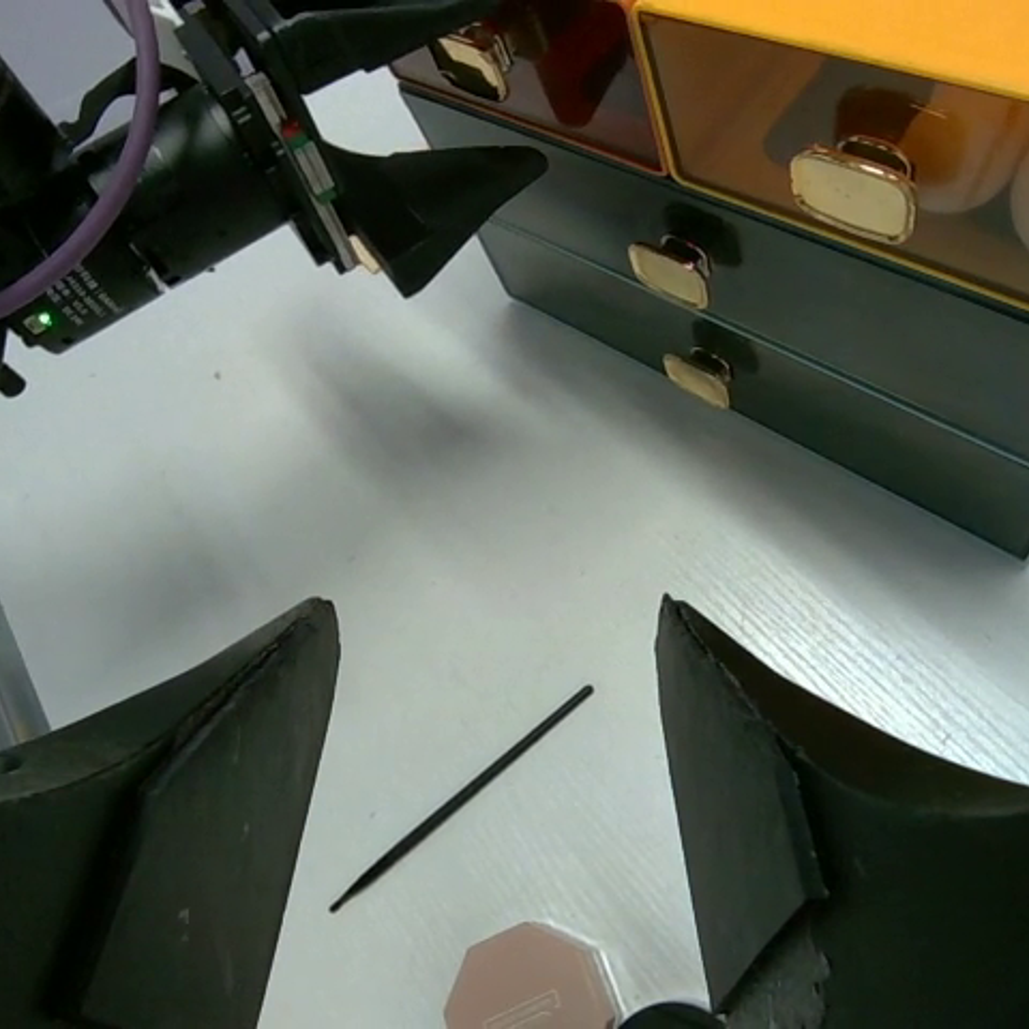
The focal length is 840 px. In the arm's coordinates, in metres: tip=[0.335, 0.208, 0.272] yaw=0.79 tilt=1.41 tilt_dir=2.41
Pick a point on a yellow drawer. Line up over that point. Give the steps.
Yellow drawer: at (1015, 148)
Going straight down, the gripper lands at: (690, 843)
Offset right in the picture ≈ 0.120 m
Offset up in the picture ≈ 0.120 m
Picture right, in the arm's axes = (cos(yaw), sin(yaw)) = (cos(0.79), sin(0.79)) = (0.704, 0.710)
Picture up, in the arm's axes = (-sin(yaw), cos(yaw)) = (-0.710, 0.704)
Move = offset right × picture right + offset up × picture up = 0.120 × (0.704, 0.710) + 0.120 × (-0.710, 0.704) = (-0.001, 0.170) m
Goal = tip + move = (0.335, 0.208) + (-0.001, 0.170) = (0.334, 0.378) m
Distance to move = √((-0.001)² + 0.170²) = 0.170 m
Lined up before moving (within 0.02 m)? 0.170 ≥ 0.02, so no
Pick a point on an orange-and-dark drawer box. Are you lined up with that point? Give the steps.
Orange-and-dark drawer box: at (547, 65)
Going straight down, the gripper lands at: (690, 843)
Offset right in the picture ≈ -0.001 m
Offset up in the picture ≈ 0.231 m
Picture right, in the arm's axes = (cos(yaw), sin(yaw)) = (cos(0.79), sin(0.79)) = (0.704, 0.710)
Picture up, in the arm's axes = (-sin(yaw), cos(yaw)) = (-0.710, 0.704)
Move = offset right × picture right + offset up × picture up = -0.001 × (0.704, 0.710) + 0.231 × (-0.710, 0.704) = (-0.165, 0.162) m
Goal = tip + move = (0.335, 0.208) + (-0.165, 0.162) = (0.170, 0.370) m
Distance to move = √((-0.165)² + 0.162²) = 0.231 m
Lined up (within 0.02 m)? 0.231 ≥ 0.02, so no
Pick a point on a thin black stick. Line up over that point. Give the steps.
Thin black stick: at (528, 740)
Going straight down, the gripper lands at: (690, 843)
Offset right in the picture ≈ -0.073 m
Offset up in the picture ≈ 0.051 m
Picture right, in the arm's axes = (cos(yaw), sin(yaw)) = (cos(0.79), sin(0.79)) = (0.704, 0.710)
Picture up, in the arm's axes = (-sin(yaw), cos(yaw)) = (-0.710, 0.704)
Move = offset right × picture right + offset up × picture up = -0.073 × (0.704, 0.710) + 0.051 × (-0.710, 0.704) = (-0.088, -0.016) m
Goal = tip + move = (0.335, 0.208) + (-0.088, -0.016) = (0.247, 0.192) m
Distance to move = √((-0.088)² + (-0.016)²) = 0.089 m
Lined up before moving (within 0.02 m)? 0.089 ≥ 0.02, so no
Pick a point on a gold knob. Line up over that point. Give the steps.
Gold knob: at (672, 269)
Going straight down, the gripper lands at: (690, 843)
Offset right in the picture ≈ 0.029 m (measured parallel to the ground, though from here the point appears left of the landing spot)
Offset up in the picture ≈ 0.194 m
Picture right, in the arm's axes = (cos(yaw), sin(yaw)) = (cos(0.79), sin(0.79)) = (0.704, 0.710)
Picture up, in the arm's axes = (-sin(yaw), cos(yaw)) = (-0.710, 0.704)
Move = offset right × picture right + offset up × picture up = 0.029 × (0.704, 0.710) + 0.194 × (-0.710, 0.704) = (-0.117, 0.157) m
Goal = tip + move = (0.335, 0.208) + (-0.117, 0.157) = (0.218, 0.365) m
Distance to move = √((-0.117)² + 0.157²) = 0.196 m
Lined up before moving (within 0.02 m)? 0.196 ≥ 0.02, so no
